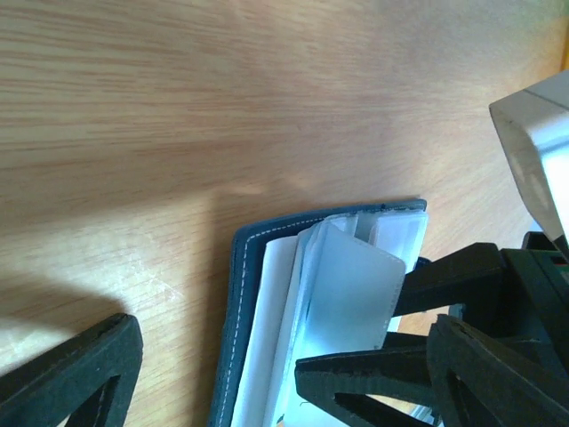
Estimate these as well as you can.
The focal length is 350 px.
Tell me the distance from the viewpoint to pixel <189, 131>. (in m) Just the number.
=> 0.09
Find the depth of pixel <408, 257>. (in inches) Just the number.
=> 8
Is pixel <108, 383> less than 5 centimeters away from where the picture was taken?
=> Nope
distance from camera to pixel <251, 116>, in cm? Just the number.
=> 11
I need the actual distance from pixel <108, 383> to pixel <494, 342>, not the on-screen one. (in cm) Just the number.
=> 9
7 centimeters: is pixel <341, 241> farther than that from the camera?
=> Yep
